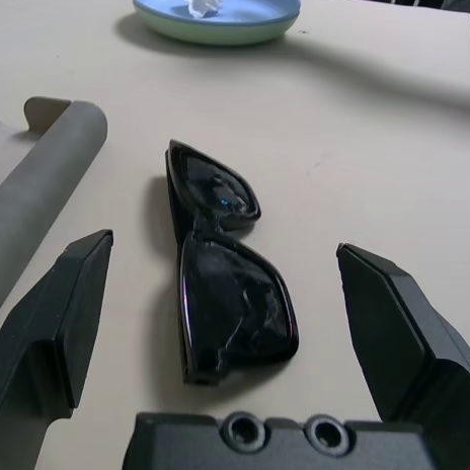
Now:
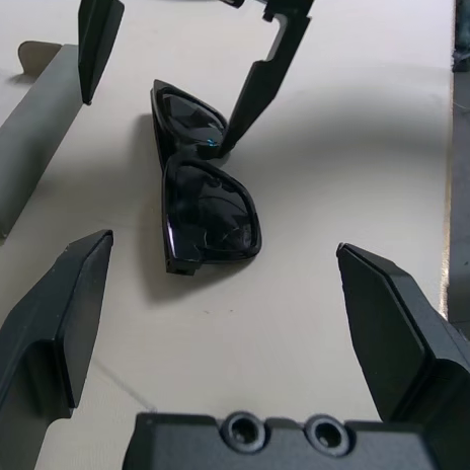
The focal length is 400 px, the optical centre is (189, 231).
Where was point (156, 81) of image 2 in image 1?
[172, 141]
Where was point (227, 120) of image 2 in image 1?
[250, 185]
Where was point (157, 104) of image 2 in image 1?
[173, 168]
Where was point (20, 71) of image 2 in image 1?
[25, 127]
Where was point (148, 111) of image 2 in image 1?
[163, 174]
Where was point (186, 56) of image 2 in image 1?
[204, 114]
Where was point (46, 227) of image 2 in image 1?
hidden
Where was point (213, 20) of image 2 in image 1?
[230, 78]
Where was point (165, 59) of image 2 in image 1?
[181, 117]
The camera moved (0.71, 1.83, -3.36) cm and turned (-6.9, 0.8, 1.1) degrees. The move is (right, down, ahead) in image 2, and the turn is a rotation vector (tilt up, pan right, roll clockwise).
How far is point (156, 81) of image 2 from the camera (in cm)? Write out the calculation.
Same point in image 1: (172, 141)
Lens distortion: small
With the camera's turn undone = (172, 141) rotated by (6.9, -0.8, -1.1) degrees = (163, 89)
Shift in y = 89 − 81 = 8 px, too small to triangulate
Estimated depth ≈ 26.8 cm
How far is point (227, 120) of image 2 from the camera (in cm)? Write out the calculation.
Same point in image 1: (250, 185)
Lens distortion: small
With the camera's turn undone = (250, 185) rotated by (6.9, -0.8, -1.1) degrees = (244, 134)
Shift in x = 244 − 227 = 17 px
Pixels from centre = 244 − 189 = 55 px
Depth = (focal length × move right − pixels from centre × move ahead) ÷ shift = (400 × 0.71 − 55 × (-3.36)) ÷ 17 = (284 − (-184.8)) ÷ 17 = 468.8 ÷ 17 = 27.6 cm
